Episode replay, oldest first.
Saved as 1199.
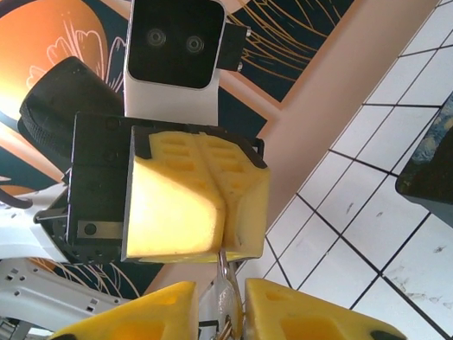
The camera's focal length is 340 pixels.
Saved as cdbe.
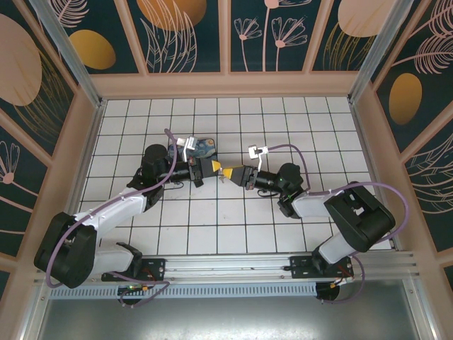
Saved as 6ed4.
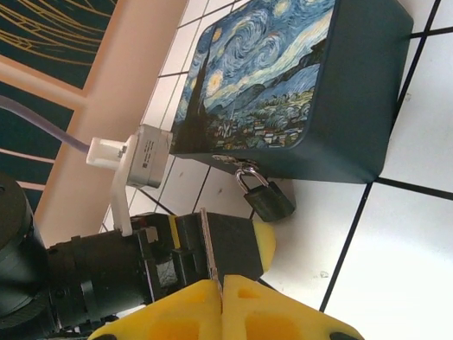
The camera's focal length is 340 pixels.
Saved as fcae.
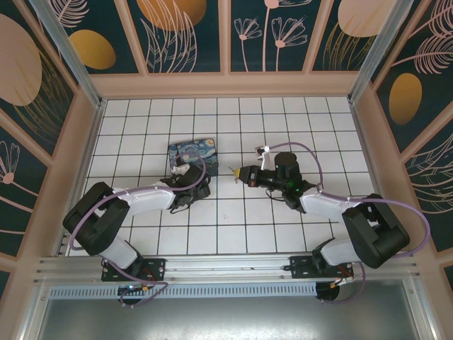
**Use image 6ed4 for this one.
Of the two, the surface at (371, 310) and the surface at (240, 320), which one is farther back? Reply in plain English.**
Of the two, the surface at (371, 310) and the surface at (240, 320), the farther is the surface at (371, 310).

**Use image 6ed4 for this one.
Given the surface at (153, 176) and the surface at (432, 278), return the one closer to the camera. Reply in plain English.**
Comparing the surface at (153, 176) with the surface at (432, 278), the nearer to the camera is the surface at (432, 278).

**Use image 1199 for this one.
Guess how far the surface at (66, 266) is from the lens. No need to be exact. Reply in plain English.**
Along the camera's viewing axis, the surface at (66, 266) is 0.72 metres out.

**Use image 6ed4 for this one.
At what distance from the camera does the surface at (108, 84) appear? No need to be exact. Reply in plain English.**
From where the picture was taken, the surface at (108, 84) is about 0.66 metres away.

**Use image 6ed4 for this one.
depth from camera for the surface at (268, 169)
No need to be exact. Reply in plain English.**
The depth of the surface at (268, 169) is 0.26 metres.

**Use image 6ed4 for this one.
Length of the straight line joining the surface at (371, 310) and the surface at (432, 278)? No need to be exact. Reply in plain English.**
The surface at (432, 278) lies at a distance from the surface at (371, 310) of about 0.04 metres.

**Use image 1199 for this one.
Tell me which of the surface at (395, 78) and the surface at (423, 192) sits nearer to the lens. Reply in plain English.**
In the depth comparison of the surface at (395, 78) and the surface at (423, 192), the closer one is the surface at (423, 192).

